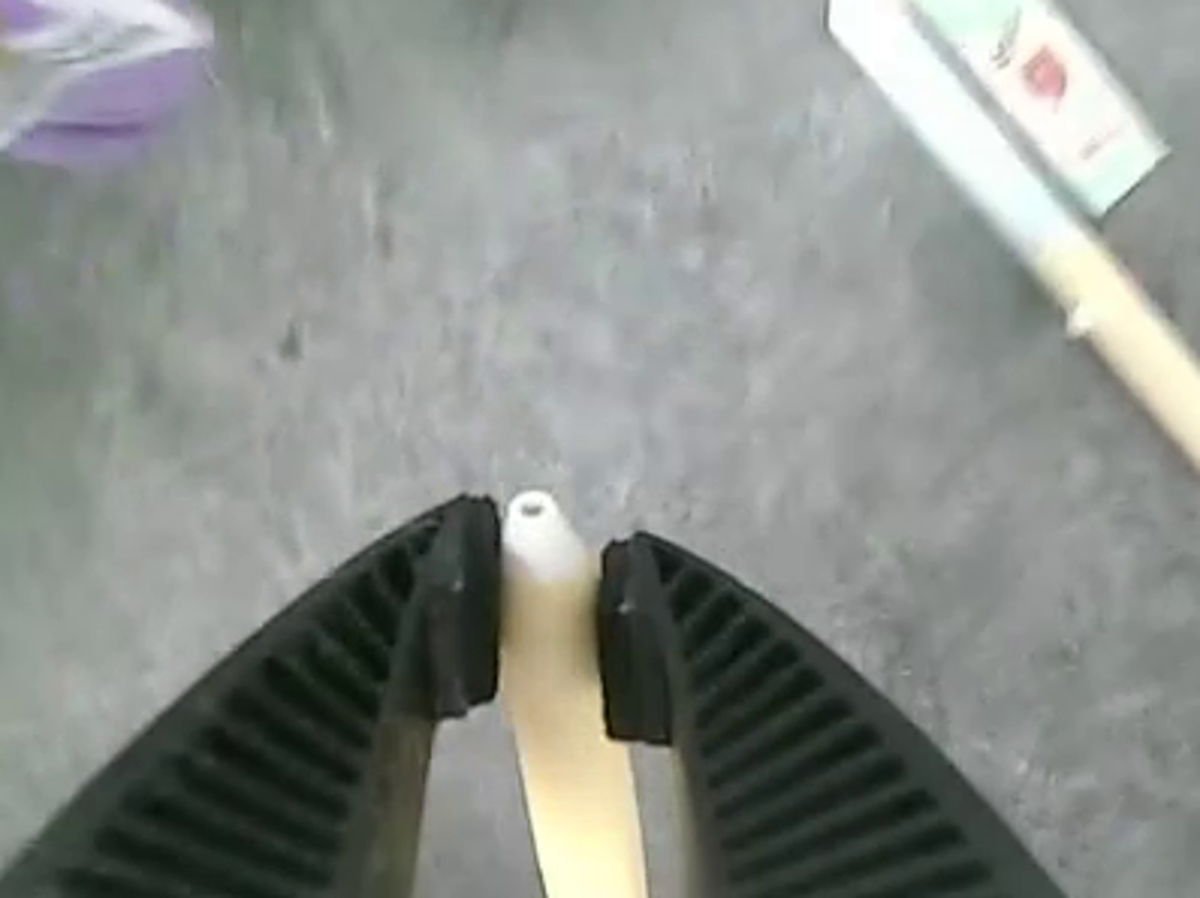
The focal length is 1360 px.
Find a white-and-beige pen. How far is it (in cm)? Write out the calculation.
Pixel: (1102, 305)
Edge pixels: (1041, 282), (1100, 235)
Span in pixels = sqrt((1100 - 1041)^2 + (282 - 235)^2) = 75 px
Physical span: about 1.4 cm
Distance from the camera = focal length * physical span / span in pixels = 1360 * 1.4 / 75 = 25.4 cm
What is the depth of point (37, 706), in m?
0.264
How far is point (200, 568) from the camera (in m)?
0.263
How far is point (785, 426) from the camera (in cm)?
26.7
